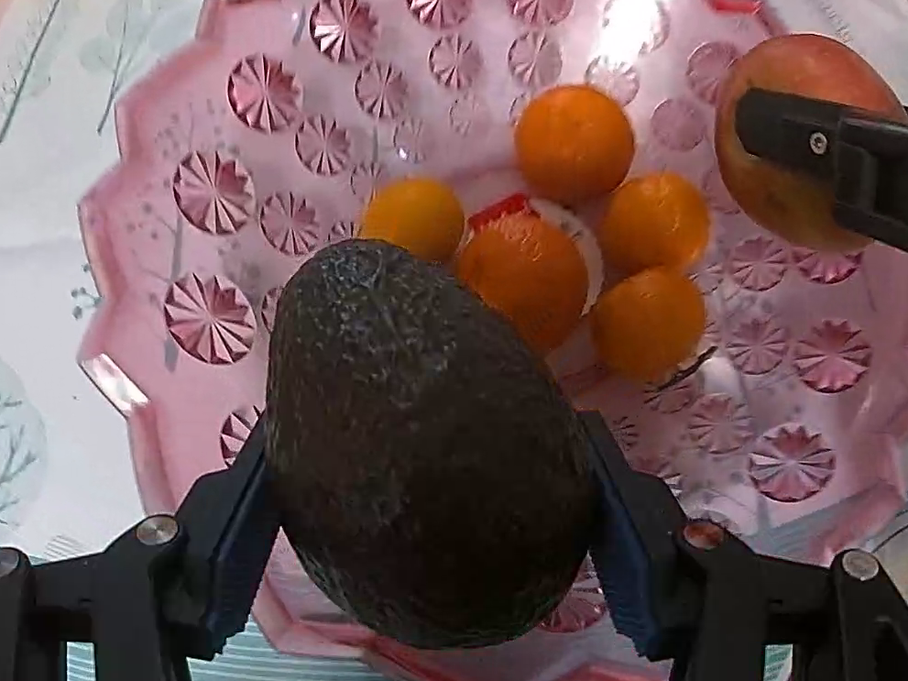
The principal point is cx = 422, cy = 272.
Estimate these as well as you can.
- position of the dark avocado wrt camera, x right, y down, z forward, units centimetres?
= [0.1, 2.6, 7.7]
